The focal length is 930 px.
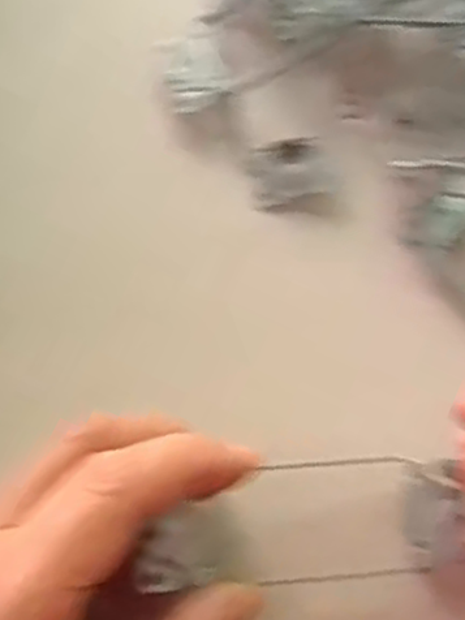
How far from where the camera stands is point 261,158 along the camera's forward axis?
0.340 meters

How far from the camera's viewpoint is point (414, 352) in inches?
13.22

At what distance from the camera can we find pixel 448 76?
0.337m

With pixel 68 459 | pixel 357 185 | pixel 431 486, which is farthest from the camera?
pixel 357 185

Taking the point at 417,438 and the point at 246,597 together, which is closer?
the point at 246,597

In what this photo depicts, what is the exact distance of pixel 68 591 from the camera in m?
0.259

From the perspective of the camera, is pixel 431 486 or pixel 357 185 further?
pixel 357 185

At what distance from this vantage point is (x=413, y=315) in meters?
0.336

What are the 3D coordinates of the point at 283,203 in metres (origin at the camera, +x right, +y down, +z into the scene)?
(0.019, -0.040, 0.344)

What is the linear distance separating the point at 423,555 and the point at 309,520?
40mm

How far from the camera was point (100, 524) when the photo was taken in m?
0.265

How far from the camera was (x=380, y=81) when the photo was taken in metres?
0.341

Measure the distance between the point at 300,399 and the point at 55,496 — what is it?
0.111 m

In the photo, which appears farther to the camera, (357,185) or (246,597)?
(357,185)

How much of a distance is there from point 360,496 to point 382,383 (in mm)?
42

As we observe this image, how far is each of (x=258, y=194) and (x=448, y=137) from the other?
75 millimetres

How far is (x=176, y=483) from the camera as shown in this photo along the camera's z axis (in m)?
0.279

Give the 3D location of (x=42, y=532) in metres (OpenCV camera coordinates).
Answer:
(-0.050, 0.059, 0.260)

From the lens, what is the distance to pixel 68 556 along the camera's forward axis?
0.848ft

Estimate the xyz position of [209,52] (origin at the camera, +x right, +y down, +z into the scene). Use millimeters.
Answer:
(-9, -98, 351)

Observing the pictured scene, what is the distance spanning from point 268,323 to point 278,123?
7.6 centimetres

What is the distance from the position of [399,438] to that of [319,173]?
10.1cm

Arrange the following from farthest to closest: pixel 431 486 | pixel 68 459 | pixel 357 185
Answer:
1. pixel 357 185
2. pixel 431 486
3. pixel 68 459
